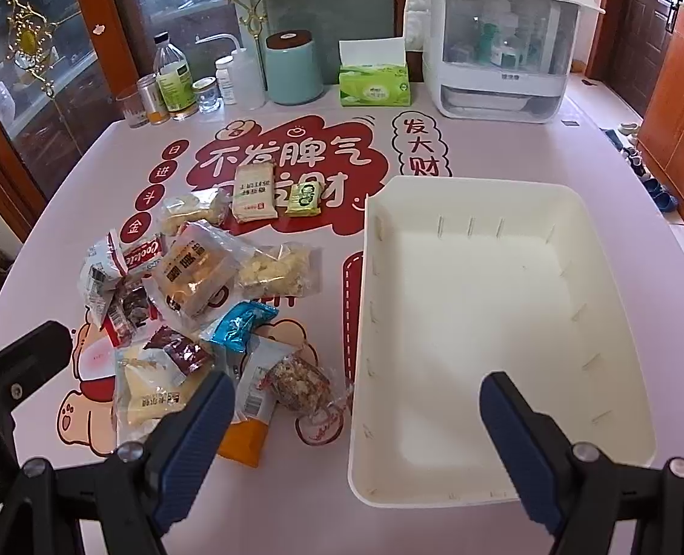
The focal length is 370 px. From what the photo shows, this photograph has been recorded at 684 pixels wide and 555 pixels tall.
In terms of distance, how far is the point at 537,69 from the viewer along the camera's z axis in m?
0.485

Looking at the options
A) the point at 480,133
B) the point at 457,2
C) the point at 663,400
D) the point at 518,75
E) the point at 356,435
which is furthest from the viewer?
the point at 480,133

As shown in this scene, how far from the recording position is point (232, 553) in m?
0.249

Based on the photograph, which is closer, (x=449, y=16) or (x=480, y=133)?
(x=449, y=16)

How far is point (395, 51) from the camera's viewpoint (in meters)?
0.588

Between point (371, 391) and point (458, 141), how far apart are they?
1.413ft

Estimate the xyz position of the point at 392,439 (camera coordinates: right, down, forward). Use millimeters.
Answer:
(44, 143, 301)

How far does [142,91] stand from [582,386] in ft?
2.934

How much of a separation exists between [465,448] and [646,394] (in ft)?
0.543

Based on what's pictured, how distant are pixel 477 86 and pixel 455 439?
521 millimetres

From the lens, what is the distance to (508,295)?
376mm

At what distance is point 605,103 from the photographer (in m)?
2.027

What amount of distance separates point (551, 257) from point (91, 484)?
0.464 meters

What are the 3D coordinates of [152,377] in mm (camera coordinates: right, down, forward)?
(-183, 96, 314)

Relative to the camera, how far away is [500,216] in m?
0.397

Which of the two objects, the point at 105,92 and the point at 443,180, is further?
the point at 105,92

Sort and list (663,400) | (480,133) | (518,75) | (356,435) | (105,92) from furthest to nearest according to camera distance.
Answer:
(105,92) → (480,133) → (518,75) → (663,400) → (356,435)

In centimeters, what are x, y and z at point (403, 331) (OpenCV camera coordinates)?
(6.1, 5.4, 36.3)

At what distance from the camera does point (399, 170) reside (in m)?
0.514

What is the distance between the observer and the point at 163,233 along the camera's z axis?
1.536 ft

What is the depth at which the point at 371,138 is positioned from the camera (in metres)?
0.569

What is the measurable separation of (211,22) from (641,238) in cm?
88.1
